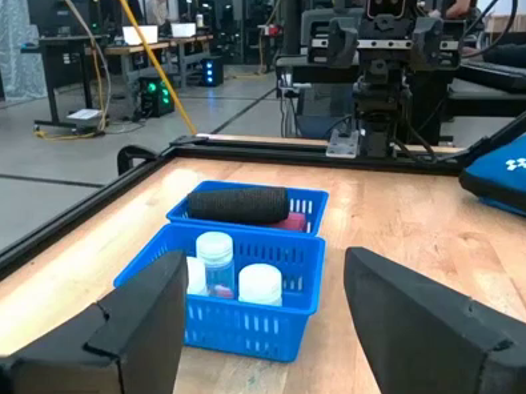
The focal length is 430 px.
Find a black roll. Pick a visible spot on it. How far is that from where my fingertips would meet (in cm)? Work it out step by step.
Where the fingertips would meet: at (267, 262), depth ≈ 11.0 cm
Black roll: at (257, 204), depth ≈ 44.2 cm
Forward = object depth - fingertip depth = 44.2 - 11.0 = 33.2 cm
Right of the fingertips ≈ 2.1 cm
Down from the fingertips ≈ -0.1 cm
Straight-line distance = √(forward² + right² + down²) = √(33.2² + 2.1² + (-0.1)²) = 33.3 cm
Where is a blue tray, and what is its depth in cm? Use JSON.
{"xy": [231, 326], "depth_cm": 31.9}
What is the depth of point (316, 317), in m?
0.37
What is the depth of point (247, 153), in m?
0.78
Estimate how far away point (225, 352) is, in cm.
33.7
